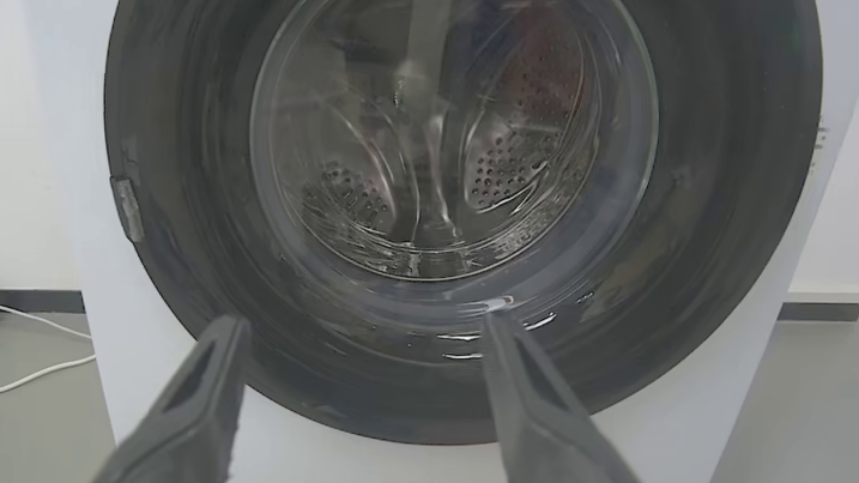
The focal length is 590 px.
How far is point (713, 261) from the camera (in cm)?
44.3
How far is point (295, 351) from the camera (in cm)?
49.4
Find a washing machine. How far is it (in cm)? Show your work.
Pixel: (434, 101)
Endpoints: (70, 216), (811, 216)
Span in pixels = 811 - 70 = 741 px
True span ~ 59.4 cm
Depth = focal length * true span / span in pixels = 590 * 59.4 / 741 = 47.3 cm
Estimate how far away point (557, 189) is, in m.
0.51
